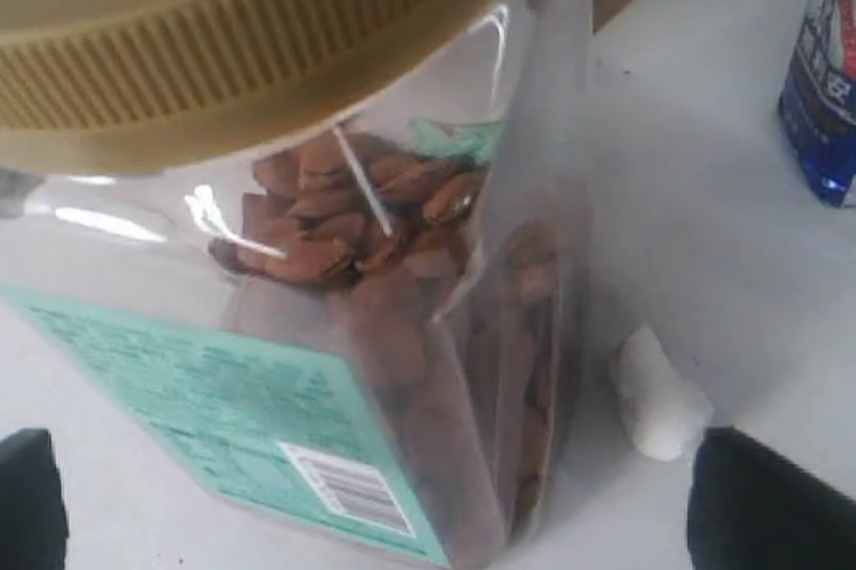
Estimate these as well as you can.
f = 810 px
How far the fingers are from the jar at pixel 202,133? roughly 65 millimetres
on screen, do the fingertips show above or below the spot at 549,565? above
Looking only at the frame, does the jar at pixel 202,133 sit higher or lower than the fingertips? higher
